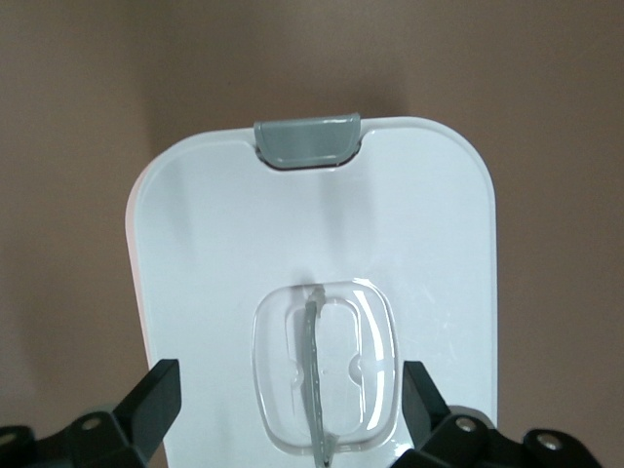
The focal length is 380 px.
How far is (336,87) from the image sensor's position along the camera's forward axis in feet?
1.218

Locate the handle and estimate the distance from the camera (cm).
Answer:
[313, 374], 25.9 cm

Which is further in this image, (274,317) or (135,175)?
(135,175)

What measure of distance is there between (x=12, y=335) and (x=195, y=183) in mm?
349

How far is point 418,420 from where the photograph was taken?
4.93 inches

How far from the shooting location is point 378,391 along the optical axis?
0.266 meters

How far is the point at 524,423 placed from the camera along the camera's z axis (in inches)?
16.31

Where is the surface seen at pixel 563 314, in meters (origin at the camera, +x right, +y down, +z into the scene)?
(0.262, 0.081, 0.396)

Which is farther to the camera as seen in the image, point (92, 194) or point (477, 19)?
point (92, 194)

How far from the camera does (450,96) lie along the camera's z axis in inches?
14.55

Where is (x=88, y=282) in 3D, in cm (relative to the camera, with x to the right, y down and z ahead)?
(-24.5, 4.8, 40.6)

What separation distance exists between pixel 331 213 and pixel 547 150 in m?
0.269

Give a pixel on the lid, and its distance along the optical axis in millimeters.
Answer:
(312, 234), 243 millimeters

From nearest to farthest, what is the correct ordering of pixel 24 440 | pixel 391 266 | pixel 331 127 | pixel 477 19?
pixel 24 440 → pixel 331 127 → pixel 391 266 → pixel 477 19

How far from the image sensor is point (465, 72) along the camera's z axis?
14.41 inches

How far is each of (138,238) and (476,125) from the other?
323 mm

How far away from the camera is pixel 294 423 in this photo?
0.270 meters

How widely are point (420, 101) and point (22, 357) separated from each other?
20.10 inches

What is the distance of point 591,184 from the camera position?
14.88 inches
